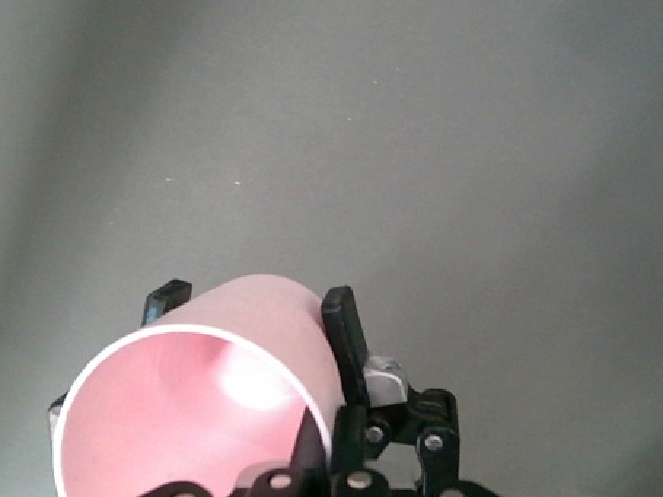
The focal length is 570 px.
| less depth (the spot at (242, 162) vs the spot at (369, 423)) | the spot at (369, 423) |
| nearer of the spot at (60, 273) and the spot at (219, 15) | the spot at (219, 15) |
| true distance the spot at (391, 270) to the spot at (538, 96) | 0.22 m |
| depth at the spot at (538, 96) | 0.47 m |
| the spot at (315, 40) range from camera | 0.49 m |
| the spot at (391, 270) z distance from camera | 0.58 m |
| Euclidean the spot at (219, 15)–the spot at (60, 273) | 0.38 m |
